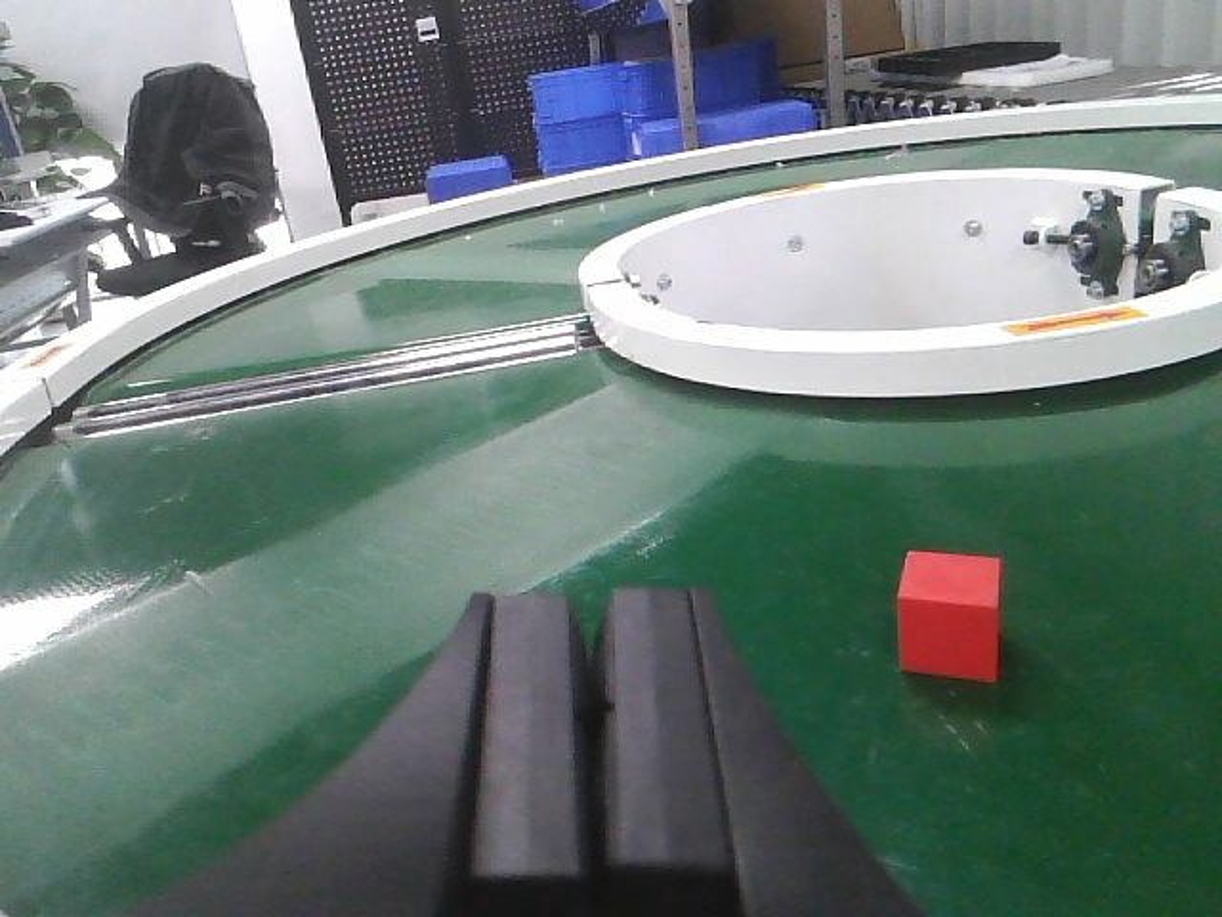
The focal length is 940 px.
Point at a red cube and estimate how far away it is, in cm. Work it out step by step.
Position in the image: (948, 591)
Edge pixels: (948, 674), (950, 554)
Size in pixels = √((950 - 948)² + (674 - 554)²) = 120 px
Actual size ≈ 4.7 cm
Depth = focal length · actual size / size in pixels = 940 · 4.7 / 120 = 36.8 cm
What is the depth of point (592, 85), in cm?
343.1
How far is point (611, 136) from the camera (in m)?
3.493
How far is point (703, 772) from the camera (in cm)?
8.6
